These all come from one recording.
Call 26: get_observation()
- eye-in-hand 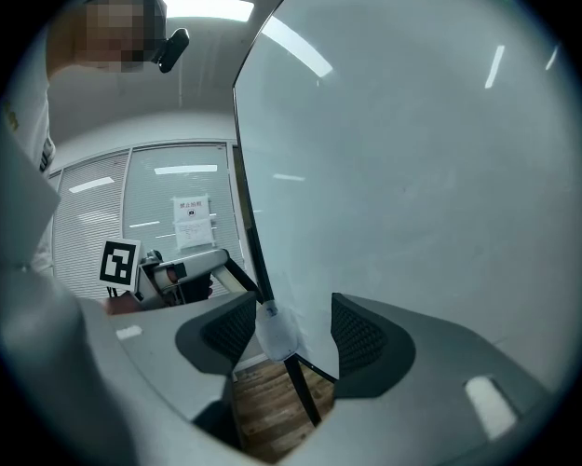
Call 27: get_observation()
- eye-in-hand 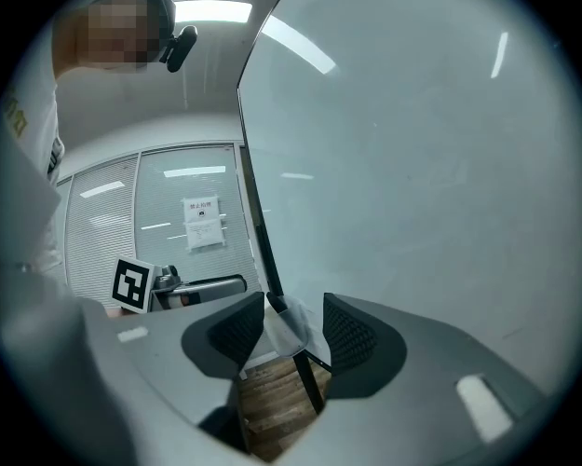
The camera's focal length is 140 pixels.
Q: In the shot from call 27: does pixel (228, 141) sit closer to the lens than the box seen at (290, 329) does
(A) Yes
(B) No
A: (B)
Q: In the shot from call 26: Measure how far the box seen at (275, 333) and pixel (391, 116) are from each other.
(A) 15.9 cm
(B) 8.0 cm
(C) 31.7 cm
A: (C)
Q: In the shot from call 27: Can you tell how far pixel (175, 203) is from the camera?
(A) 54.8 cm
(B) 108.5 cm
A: (B)
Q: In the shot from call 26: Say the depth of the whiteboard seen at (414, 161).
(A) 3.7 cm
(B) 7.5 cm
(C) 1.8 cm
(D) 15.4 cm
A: (B)
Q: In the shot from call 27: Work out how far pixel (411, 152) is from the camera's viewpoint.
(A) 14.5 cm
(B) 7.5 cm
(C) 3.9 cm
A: (B)
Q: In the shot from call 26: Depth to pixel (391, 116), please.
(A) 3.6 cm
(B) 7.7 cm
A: (B)
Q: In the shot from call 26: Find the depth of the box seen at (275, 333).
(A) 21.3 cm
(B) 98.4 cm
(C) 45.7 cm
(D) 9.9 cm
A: (A)
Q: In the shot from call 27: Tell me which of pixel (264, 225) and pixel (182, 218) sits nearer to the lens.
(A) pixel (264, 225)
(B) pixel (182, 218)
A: (A)
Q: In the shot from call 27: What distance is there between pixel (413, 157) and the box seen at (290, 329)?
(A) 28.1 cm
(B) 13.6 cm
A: (A)
